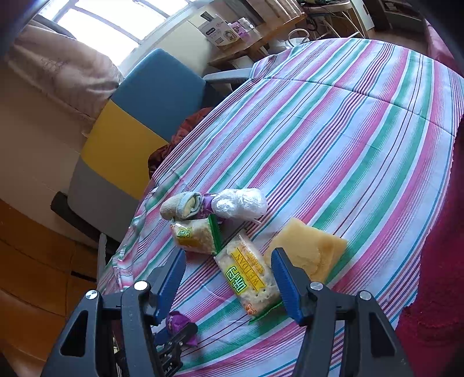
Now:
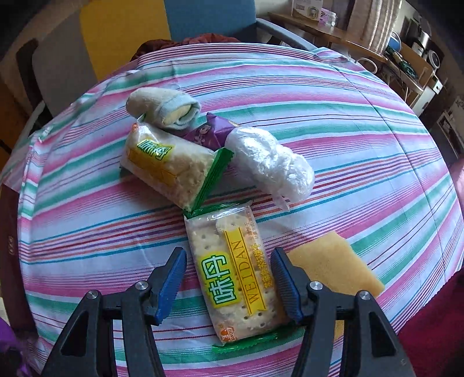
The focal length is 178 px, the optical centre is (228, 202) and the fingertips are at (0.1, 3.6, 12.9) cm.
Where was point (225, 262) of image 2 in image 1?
[235, 269]
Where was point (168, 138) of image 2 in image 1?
[190, 223]
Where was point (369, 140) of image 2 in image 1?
[312, 118]
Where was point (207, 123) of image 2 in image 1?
[202, 204]
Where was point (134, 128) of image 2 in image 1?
[171, 228]
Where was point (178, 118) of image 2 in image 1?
[191, 208]
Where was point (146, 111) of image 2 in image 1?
[173, 215]
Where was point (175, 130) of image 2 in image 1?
[194, 215]
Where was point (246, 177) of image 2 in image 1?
[232, 220]
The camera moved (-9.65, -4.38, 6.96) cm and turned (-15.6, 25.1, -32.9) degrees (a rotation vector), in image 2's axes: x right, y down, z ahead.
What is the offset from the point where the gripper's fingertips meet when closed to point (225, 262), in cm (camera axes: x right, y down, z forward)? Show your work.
Match in image 1: (235, 269)
Lens distortion: small
Corrected for the turn = (235, 269) rotated by (15.6, -25.1, 32.9) degrees = (132, 194)
Disparity in x = 132 − 225 = -93 px
Pixels from centre = 132 − 228 = -96 px
Depth = (focal length × move right − pixels from centre × move ahead) ÷ disparity = (178 × (-9.65) − (-96) × 6.96) ÷ (-93) = (-1717.7 − (-668.16)) ÷ (-93) = -1049.54 ÷ (-93) = 11.3 cm
Right of the camera ≈ -0.2 cm
Down from the camera ≈ 4.0 cm
From the fingertips = (right, down, depth) − fingertips = (-0.2, 4.0, 11.3) − (0.1, 3.6, 12.9) = (-0.3, 0.4, -1.6) cm
Would closing now pinch that exact spot? yes
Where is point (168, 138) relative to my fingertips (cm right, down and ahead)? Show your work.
Match in image 1: (190, 223)
Lens distortion: small
Corrected for the turn = (190, 223) rotated by (15.6, -25.1, 32.9) degrees = (104, 119)
Disparity in x = 104 − 168 = -64 px
Pixels from centre = 104 − 228 = -124 px
Depth = (focal length × move right − pixels from centre × move ahead) ÷ disparity = (178 × (-9.65) − (-124) × 6.96) ÷ (-64) = (-1717.7 − (-863.04)) ÷ (-64) = -854.66 ÷ (-64) = 13.4 cm
Right of the camera ≈ -4.9 cm
Down from the camera ≈ -5.2 cm
From the fingertips = (right, down, depth) − fingertips = (-4.9, -5.2, 13.4) − (0.1, 3.6, 12.9) = (-5.0, -8.8, 0.5) cm
Would closing now pinch that exact spot? no
